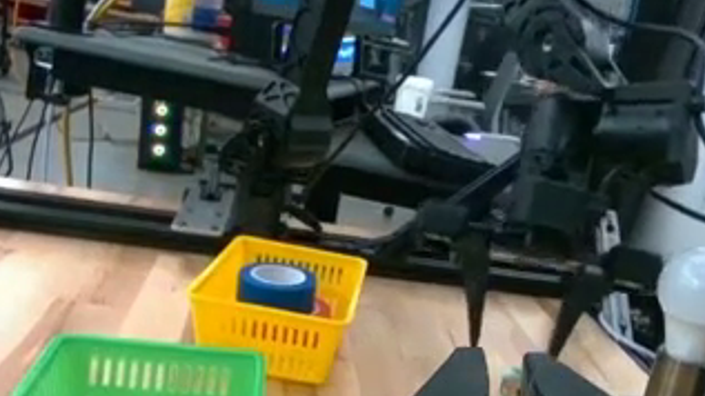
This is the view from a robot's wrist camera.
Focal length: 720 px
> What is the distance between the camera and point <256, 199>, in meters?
0.750 m
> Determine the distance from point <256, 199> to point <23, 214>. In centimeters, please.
24.7 cm
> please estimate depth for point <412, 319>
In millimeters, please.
706 mm
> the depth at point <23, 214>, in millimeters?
789 mm
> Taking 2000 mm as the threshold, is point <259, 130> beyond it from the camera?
no
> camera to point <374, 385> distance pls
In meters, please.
0.561 m
